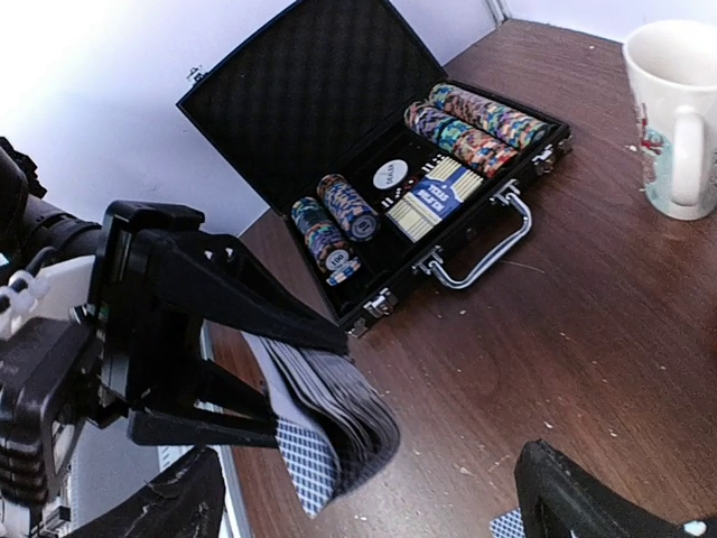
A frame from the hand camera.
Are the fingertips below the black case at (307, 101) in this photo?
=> yes
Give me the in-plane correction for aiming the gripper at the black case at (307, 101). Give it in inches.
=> left 2.8, up 3.9
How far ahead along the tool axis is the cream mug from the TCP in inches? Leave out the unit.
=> 4.7
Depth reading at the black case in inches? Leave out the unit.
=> 17.5
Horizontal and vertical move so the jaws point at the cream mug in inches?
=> right 7.5, up 2.7
